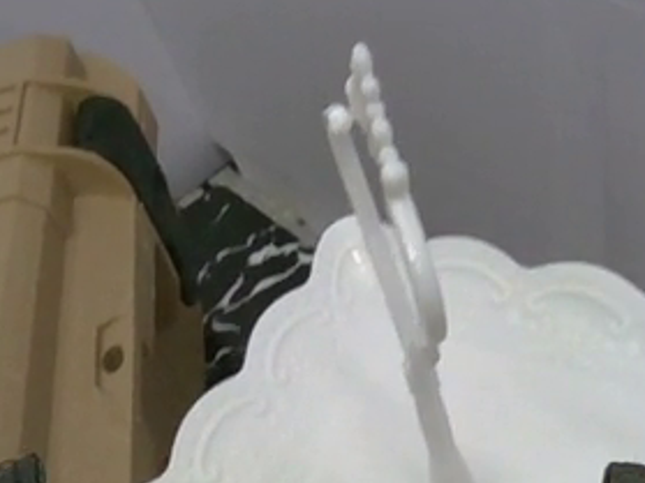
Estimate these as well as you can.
farther one between the surface at (169, 172) and the surface at (560, 100): The surface at (169, 172).
proximity winner the surface at (583, 340) vs the surface at (440, 437): The surface at (440, 437).
deeper object, the surface at (162, 262) vs the surface at (301, 463): The surface at (162, 262).
